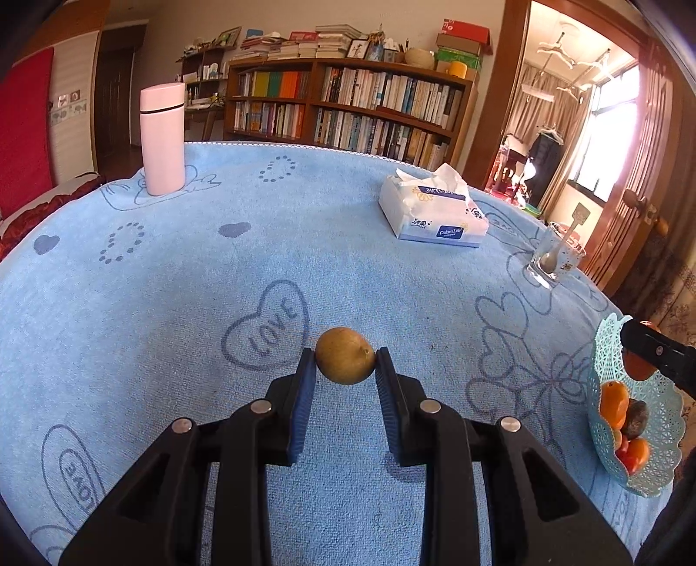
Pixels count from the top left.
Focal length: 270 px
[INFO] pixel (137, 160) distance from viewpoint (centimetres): 237.6
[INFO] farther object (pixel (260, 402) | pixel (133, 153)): pixel (133, 153)
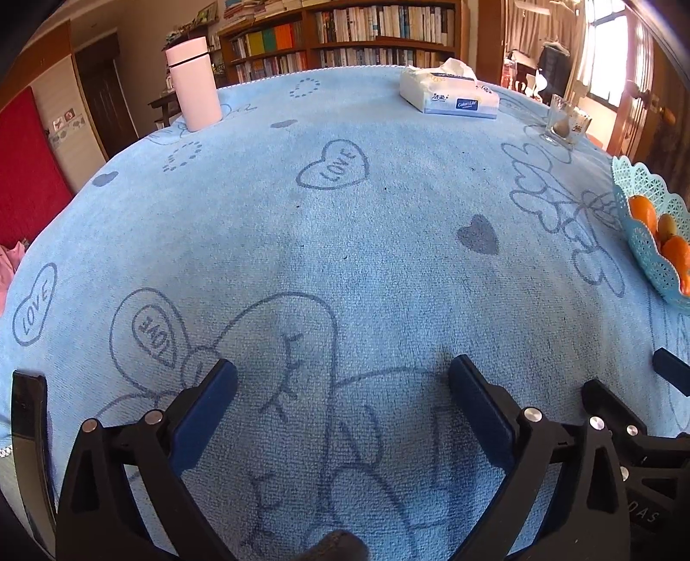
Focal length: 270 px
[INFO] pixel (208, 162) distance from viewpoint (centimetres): 22.7
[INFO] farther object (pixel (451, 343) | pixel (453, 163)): pixel (453, 163)
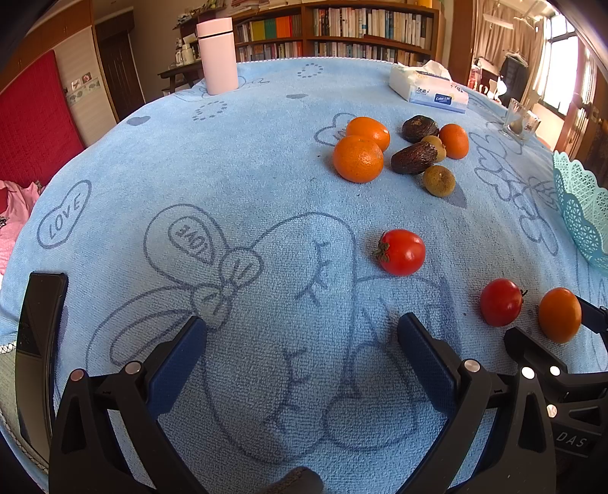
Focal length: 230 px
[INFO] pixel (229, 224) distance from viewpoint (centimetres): 15.1
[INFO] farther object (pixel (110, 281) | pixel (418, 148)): pixel (418, 148)
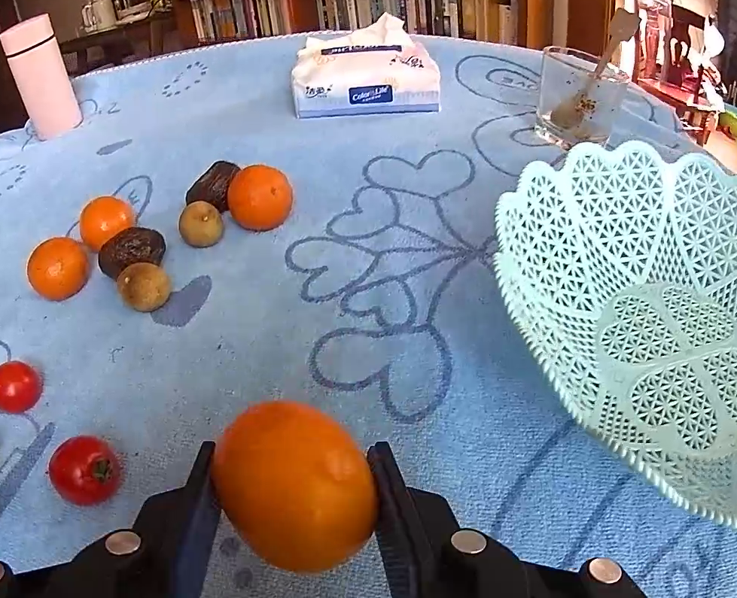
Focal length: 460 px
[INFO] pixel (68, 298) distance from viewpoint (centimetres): 23.3
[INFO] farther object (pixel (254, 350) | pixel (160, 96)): pixel (160, 96)
